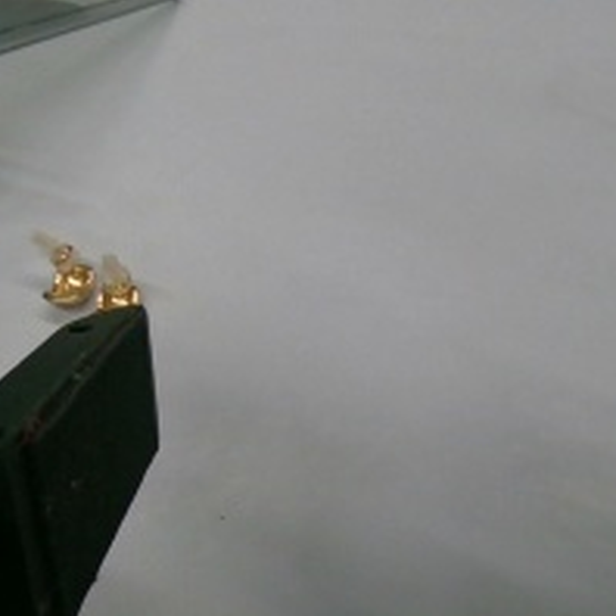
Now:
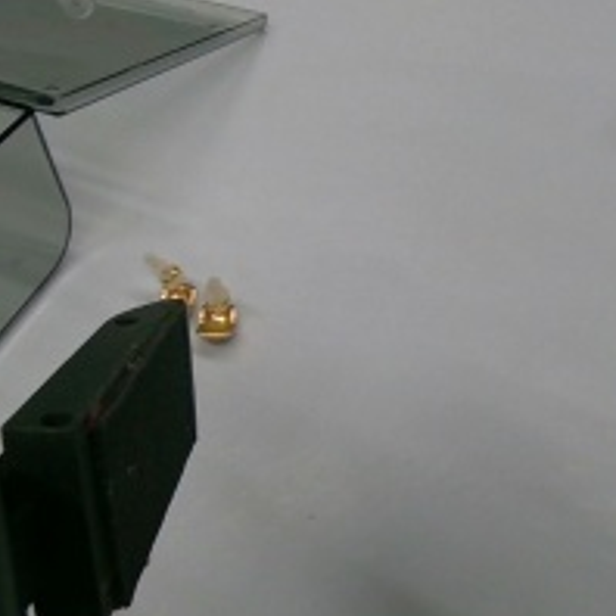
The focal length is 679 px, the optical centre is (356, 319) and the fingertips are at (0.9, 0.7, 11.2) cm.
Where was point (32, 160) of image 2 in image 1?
out of view
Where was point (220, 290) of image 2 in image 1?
[119, 270]
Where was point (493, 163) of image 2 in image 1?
[433, 130]
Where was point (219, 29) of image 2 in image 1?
out of view
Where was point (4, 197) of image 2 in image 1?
out of view
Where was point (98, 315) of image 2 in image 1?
out of view
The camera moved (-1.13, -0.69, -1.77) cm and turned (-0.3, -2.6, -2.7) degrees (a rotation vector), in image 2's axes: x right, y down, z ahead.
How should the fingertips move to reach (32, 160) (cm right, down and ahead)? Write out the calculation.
In image 1: out of view, so can't triangulate
Estimated depth: about 16.4 cm
Right of the camera = (x - centre x) * depth / focal length = (32 - 356) * 16.4 / 679 = -7.8 cm
Down from the camera = (y - centre y) * depth / focal length = (160 - 319) * 16.4 / 679 = -3.8 cm
From the fingertips = (right, down, depth) - fingertips = (-7.8, -3.8, 16.4) - (0.9, 0.7, 11.2) = (-8.7, -4.5, 5.2) cm
Is that point where the fingertips would close? no
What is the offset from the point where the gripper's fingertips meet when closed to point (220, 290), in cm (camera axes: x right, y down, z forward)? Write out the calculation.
In image 1: (119, 270)
Lens distortion: small
Corrected for the turn = (119, 270) rotated by (0.3, 2.6, 2.7) degrees = (156, 257)
Disparity in x = 156 - 220 = -64 px
Pixels from centre = 156 - 356 = -200 px
Depth = (focal length * move right - pixels from centre * move ahead) / disparity = (679 * (-1.13) - (-200) * (-1.77)) / (-64) = (-767.27 - 354) / (-64) = -1121.27 / (-64) = 17.5 cm
Right of the camera = (x - centre x) * depth / focal length = (220 - 356) * 17.5 / 679 = -3.5 cm
Down from the camera = (y - centre y) * depth / focal length = (290 - 319) * 17.5 / 679 = -0.7 cm
From the fingertips = (right, down, depth) - fingertips = (-3.5, -0.7, 17.5) - (0.9, 0.7, 11.2) = (-4.4, -1.4, 6.3) cm
Is that point where the fingertips would close? no
